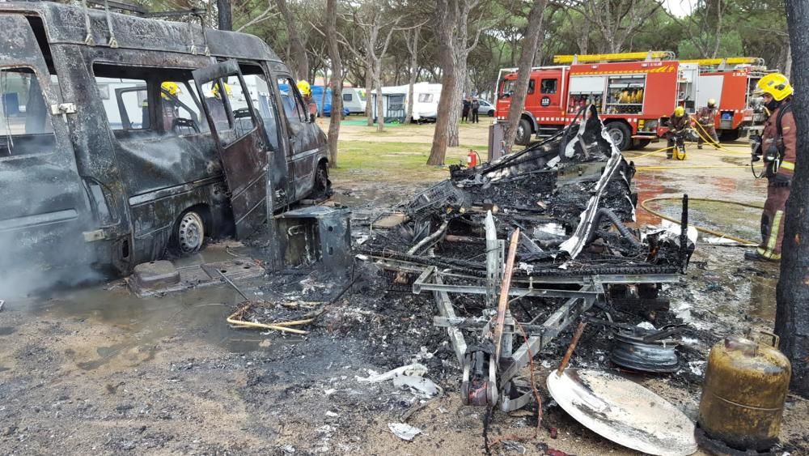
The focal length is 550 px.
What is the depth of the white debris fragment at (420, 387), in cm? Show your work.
Endpoints: (396, 376), (440, 393)
Physical size ≈ 30.9 cm
Apparent size = √((440 - 396)² + (393 - 376)²) = 47 px
Depth = focal length · physical size / apparent size = 550 · 30.9 / 47 = 361.6 cm
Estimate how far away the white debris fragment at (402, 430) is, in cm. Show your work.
Endpoints: (388, 423), (416, 436)
Physical size ≈ 17.3 cm
Apparent size = √((416 - 388)² + (436 - 423)²) = 31 px
Depth = focal length · physical size / apparent size = 550 · 17.3 / 31 = 306.9 cm
